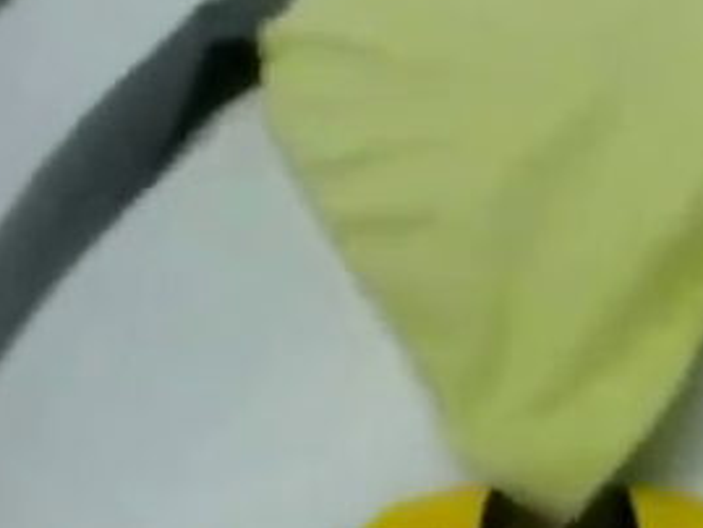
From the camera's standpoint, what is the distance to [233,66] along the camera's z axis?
0.280 metres

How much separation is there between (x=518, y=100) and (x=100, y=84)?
0.300 m

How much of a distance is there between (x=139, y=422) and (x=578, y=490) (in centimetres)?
14.5

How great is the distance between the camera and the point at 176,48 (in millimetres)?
324

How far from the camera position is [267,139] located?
23.4 cm

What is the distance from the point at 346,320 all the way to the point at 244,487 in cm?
5.9

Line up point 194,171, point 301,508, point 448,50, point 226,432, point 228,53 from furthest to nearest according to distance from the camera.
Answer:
point 228,53
point 194,171
point 448,50
point 226,432
point 301,508

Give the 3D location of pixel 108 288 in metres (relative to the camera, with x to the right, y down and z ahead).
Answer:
(-0.107, 0.010, 0.224)

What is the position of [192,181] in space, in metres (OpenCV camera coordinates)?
(-0.073, -0.035, 0.239)

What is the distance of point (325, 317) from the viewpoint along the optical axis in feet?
0.566

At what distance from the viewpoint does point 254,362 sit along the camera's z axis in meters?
0.174

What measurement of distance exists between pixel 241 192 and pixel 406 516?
0.153 meters

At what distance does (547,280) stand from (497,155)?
0.052 metres

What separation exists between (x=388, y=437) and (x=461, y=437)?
0.073ft

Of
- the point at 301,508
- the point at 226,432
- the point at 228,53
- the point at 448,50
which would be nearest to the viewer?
the point at 301,508

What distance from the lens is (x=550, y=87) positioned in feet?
0.604

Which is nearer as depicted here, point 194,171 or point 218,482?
point 218,482

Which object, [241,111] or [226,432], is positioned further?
[241,111]

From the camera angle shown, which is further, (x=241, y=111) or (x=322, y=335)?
(x=241, y=111)

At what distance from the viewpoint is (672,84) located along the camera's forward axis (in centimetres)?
16.6

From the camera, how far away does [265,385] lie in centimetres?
16.8

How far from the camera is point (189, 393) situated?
0.178 meters

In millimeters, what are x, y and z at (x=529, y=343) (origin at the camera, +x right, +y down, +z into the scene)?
(44, 20, 134)
